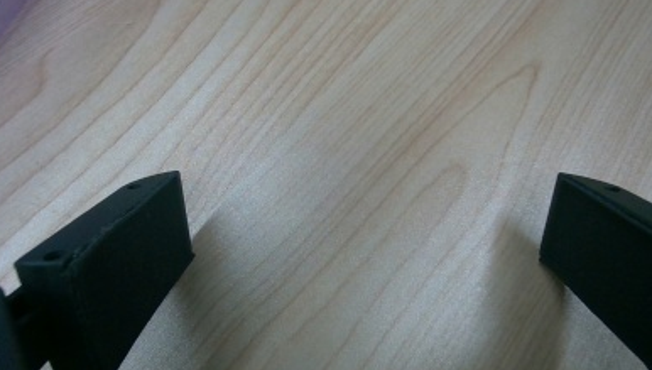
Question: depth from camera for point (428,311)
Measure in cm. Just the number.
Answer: 8.9

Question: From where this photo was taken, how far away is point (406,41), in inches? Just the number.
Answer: 4.9

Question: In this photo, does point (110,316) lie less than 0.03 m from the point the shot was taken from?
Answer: No.

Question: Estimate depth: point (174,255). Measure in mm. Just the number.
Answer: 82

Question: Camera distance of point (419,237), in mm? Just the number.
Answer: 97

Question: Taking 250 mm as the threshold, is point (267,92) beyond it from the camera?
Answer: No.

